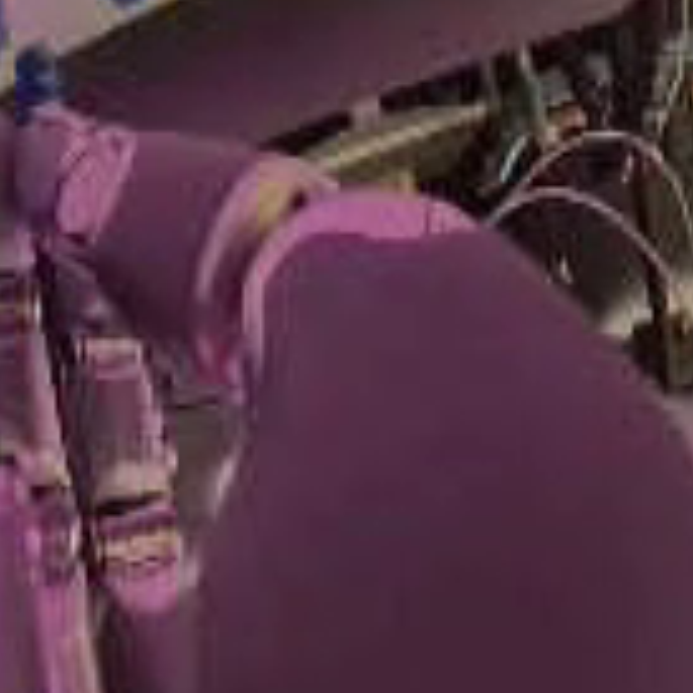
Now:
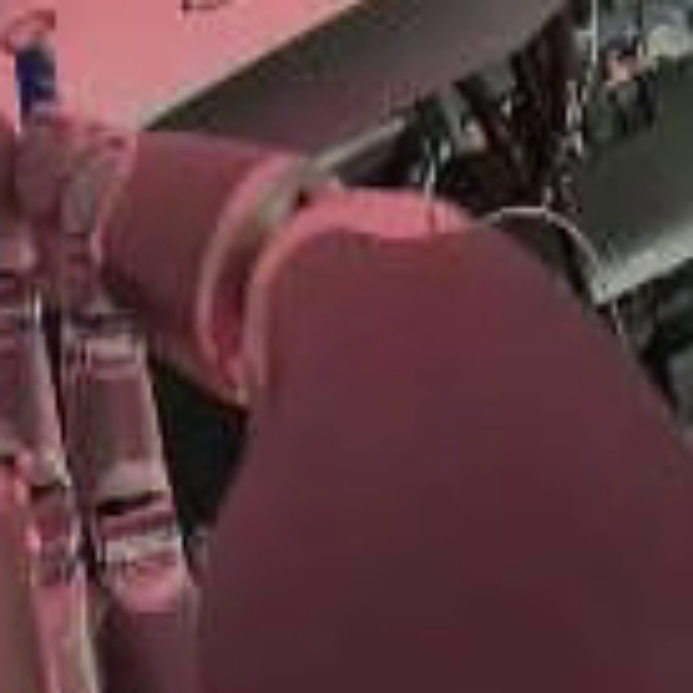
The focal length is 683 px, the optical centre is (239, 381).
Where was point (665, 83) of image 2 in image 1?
out of view
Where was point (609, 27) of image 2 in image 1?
out of view
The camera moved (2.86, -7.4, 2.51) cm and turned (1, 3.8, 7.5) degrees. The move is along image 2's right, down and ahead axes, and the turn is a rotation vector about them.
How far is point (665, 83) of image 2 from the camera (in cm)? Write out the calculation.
In image 1: out of view, so can't triangulate
Depth by eye ~ 137.8 cm
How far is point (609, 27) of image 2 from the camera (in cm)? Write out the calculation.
In image 1: out of view, so can't triangulate
Depth by eye ~ 128.9 cm
